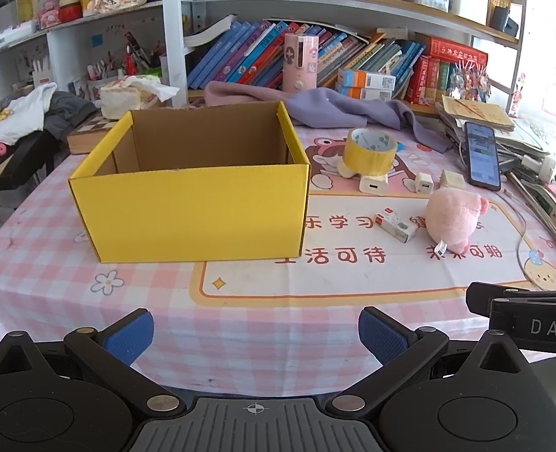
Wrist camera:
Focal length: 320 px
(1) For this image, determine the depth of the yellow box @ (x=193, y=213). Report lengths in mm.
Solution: about 300 mm
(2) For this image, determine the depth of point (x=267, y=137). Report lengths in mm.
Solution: about 469 mm
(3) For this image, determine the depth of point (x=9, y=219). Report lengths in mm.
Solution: about 387 mm
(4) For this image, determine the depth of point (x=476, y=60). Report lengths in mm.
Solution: about 714 mm
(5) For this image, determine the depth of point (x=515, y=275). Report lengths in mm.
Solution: about 344 mm
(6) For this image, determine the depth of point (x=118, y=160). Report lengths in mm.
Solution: about 385 mm
